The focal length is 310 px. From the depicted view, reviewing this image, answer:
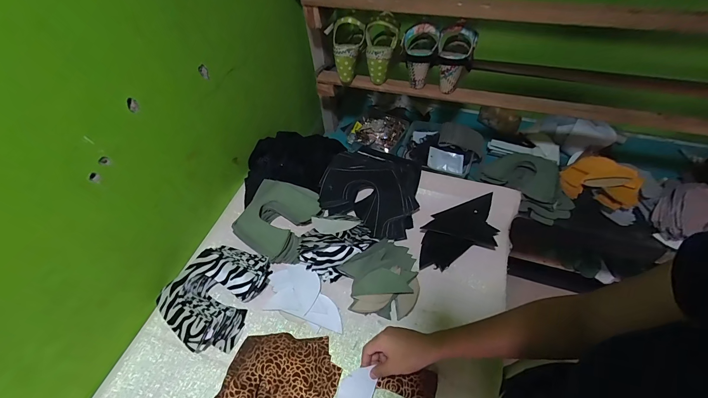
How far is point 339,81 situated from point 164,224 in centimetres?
53.8

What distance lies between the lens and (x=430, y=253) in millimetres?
602

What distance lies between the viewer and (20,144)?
0.349 metres

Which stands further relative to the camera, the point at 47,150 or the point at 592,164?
the point at 592,164

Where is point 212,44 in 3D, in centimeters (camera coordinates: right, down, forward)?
(-26.2, -28.7, 57.0)

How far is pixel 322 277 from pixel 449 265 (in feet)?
0.804

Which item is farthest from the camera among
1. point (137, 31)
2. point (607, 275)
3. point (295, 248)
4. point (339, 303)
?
point (607, 275)

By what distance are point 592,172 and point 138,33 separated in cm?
103.1

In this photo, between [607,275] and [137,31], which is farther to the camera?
[607,275]

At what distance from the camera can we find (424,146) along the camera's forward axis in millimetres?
914

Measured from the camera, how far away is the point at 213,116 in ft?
2.003

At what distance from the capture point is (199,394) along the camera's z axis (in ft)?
1.598

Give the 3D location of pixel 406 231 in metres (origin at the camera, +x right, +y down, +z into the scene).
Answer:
(0.111, 0.069, 0.649)

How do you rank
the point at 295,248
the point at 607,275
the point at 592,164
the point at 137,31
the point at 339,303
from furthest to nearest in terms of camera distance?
the point at 607,275 > the point at 592,164 > the point at 295,248 > the point at 339,303 > the point at 137,31

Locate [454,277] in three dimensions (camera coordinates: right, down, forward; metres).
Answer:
(0.192, 0.149, 0.588)

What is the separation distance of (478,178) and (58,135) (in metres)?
0.887

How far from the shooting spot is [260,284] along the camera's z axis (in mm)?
562

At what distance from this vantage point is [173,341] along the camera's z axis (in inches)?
20.90

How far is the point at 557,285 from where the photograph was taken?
1.297m

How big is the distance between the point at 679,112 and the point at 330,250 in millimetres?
895

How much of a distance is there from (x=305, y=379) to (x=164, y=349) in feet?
0.831

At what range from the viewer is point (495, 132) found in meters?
1.010

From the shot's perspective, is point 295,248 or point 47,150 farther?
point 295,248
